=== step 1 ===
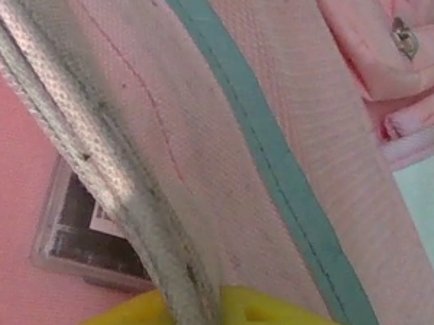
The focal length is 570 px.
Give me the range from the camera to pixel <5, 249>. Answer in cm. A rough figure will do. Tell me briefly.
Close to 12 centimeters.
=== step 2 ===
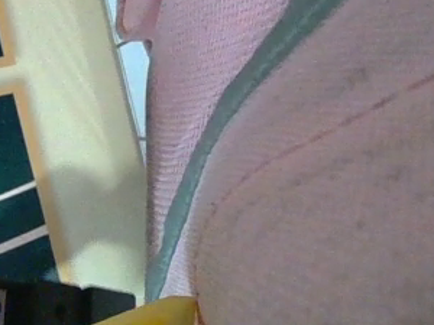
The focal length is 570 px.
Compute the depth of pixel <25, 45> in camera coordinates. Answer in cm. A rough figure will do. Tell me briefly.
It's roughly 64 centimeters from the lens.
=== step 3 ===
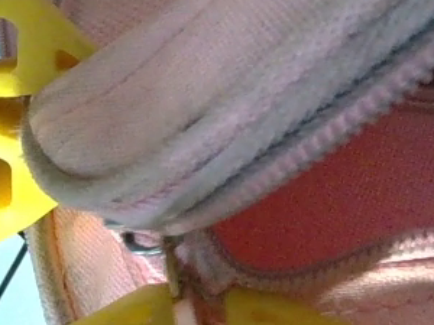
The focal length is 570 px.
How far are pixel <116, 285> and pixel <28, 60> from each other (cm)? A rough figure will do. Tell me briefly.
Best guess: 5 centimeters.
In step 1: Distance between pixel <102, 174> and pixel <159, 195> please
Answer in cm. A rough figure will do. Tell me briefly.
roughly 1 centimeter
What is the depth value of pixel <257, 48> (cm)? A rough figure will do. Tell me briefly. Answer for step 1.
About 15 centimeters from the camera.
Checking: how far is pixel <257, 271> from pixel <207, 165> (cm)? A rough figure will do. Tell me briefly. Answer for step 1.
About 2 centimeters.
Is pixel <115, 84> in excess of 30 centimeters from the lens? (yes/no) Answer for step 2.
Yes
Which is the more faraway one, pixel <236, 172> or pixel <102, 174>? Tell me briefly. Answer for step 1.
Pixel <236, 172>, I'd say.
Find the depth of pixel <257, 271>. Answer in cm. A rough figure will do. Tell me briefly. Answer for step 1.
It's about 12 centimeters away.
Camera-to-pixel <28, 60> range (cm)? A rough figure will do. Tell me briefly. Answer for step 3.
Somewhere near 10 centimeters.
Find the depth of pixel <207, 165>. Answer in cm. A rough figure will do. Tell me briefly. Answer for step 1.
Estimated at 11 centimeters.
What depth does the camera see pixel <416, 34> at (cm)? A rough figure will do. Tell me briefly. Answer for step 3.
Roughly 7 centimeters from the viewpoint.
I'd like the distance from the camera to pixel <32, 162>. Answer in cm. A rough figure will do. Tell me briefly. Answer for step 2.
Pixel <32, 162> sits about 65 centimeters away.
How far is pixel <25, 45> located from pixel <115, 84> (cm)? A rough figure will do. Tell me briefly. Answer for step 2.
11 centimeters
